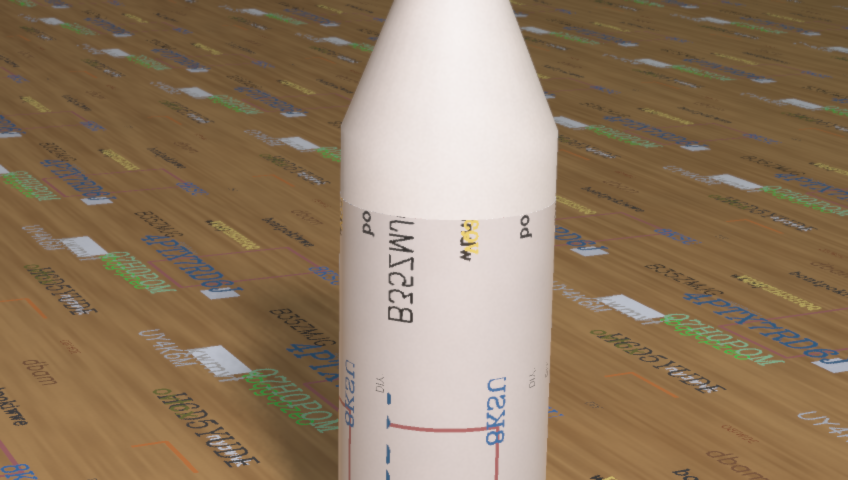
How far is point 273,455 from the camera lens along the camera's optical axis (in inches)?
21.92

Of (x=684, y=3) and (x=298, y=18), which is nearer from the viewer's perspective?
(x=298, y=18)

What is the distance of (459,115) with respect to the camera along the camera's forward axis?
429 millimetres

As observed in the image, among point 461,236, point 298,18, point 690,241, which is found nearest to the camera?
point 461,236

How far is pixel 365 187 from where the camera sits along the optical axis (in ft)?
1.442

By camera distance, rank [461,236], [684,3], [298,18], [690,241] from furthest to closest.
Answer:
[684,3]
[298,18]
[690,241]
[461,236]

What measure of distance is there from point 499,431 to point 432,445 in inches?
0.66

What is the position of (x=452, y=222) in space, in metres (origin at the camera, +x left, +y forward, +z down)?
(-0.007, 0.433, -0.004)

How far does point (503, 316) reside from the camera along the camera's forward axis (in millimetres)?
442

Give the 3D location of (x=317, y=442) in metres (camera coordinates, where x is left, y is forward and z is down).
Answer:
(0.032, 0.568, 0.062)

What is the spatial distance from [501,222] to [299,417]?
6.87 inches

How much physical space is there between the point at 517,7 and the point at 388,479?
1.142m

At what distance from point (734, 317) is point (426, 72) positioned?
0.995ft

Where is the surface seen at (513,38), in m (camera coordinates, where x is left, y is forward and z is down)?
(-0.021, 0.440, -0.048)

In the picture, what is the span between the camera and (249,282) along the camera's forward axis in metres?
0.738

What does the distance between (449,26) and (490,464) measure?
0.347 ft

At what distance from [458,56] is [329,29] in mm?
997

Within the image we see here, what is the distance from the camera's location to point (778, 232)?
0.831 metres

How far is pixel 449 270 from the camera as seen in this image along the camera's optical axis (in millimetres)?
435

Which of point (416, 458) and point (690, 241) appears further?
point (690, 241)

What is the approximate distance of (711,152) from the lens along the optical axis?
0.998m

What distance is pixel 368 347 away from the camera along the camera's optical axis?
1.471 ft

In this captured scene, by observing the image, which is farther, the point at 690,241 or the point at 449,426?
the point at 690,241
